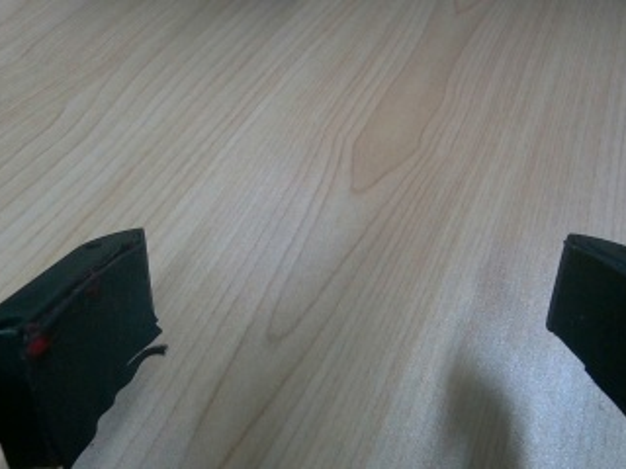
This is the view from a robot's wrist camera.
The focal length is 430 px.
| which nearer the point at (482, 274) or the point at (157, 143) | the point at (482, 274) |
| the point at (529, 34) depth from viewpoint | 0.201 meters |
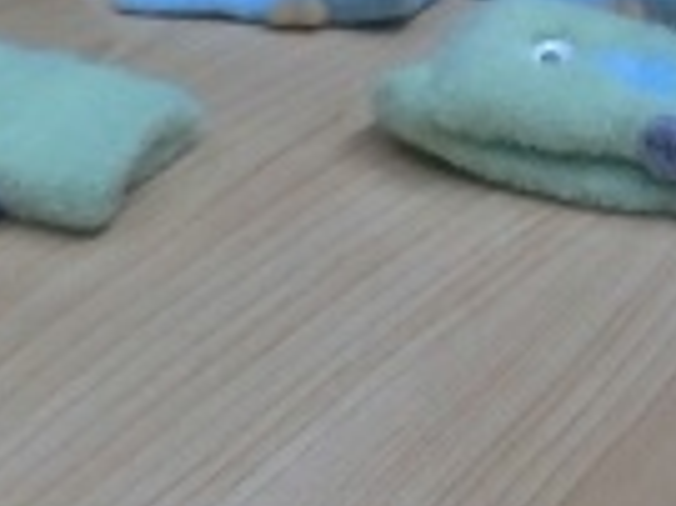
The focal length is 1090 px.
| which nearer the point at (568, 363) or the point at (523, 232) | the point at (568, 363) |
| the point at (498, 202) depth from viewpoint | 0.273 meters |
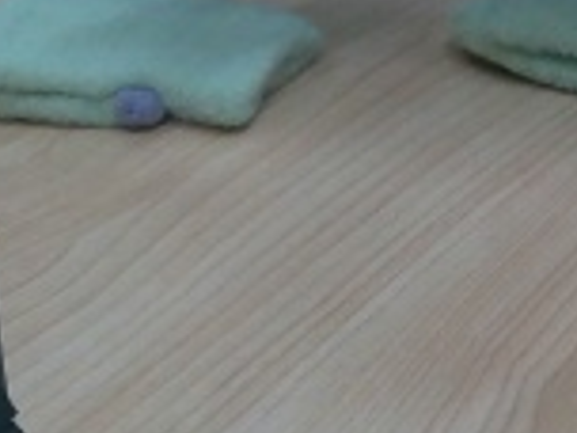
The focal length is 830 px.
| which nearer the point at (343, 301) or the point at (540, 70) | the point at (343, 301) |
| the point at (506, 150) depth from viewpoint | 0.238 meters |
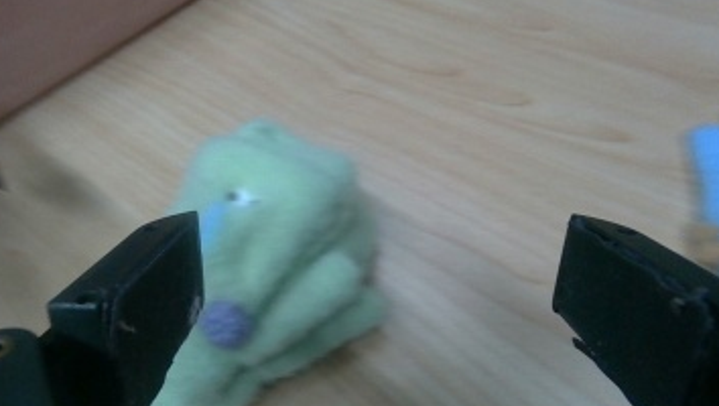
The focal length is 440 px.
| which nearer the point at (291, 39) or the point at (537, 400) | the point at (537, 400) |
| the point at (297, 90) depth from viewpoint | 0.256 meters |
